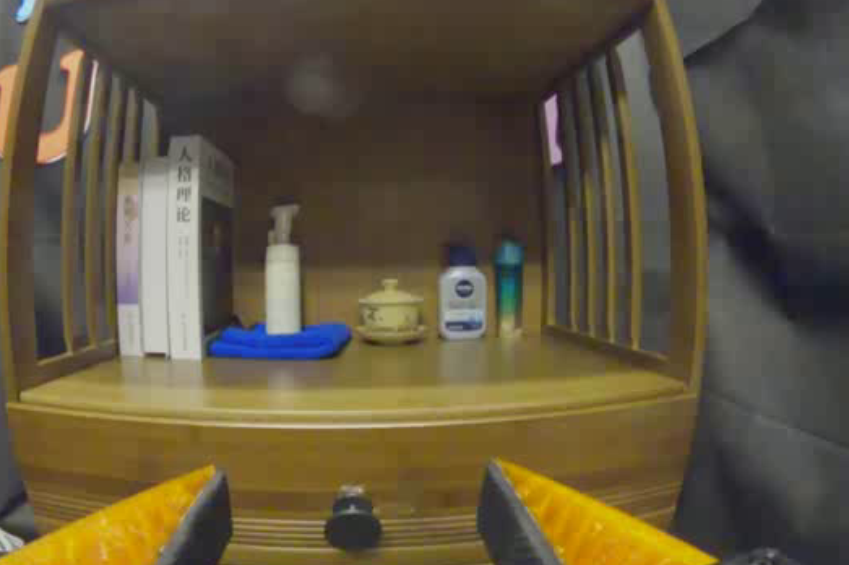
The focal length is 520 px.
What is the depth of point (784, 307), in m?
0.678
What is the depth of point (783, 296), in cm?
68.2
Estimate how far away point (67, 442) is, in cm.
32.1
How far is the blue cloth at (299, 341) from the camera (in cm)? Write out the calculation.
Real span ≈ 14.7 cm
Endpoints: (213, 341), (348, 341)
Apparent span = 348 - 213 = 135 px
Distance = focal length · real span / apparent span = 520 · 14.7 / 135 = 56.6 cm
